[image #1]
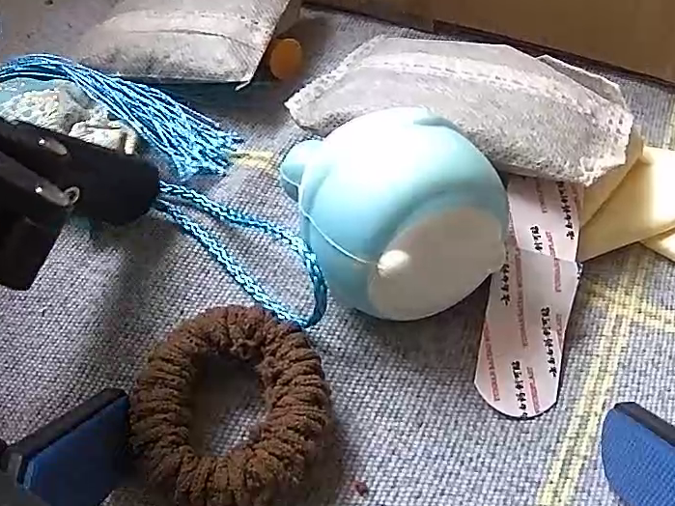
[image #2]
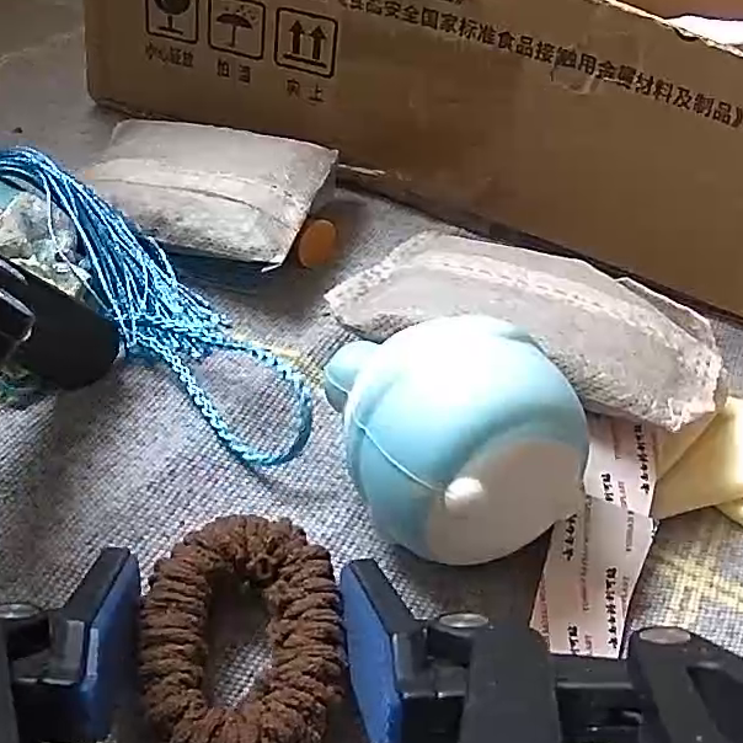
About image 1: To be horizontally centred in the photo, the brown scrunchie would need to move right.
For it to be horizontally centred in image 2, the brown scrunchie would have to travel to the right.
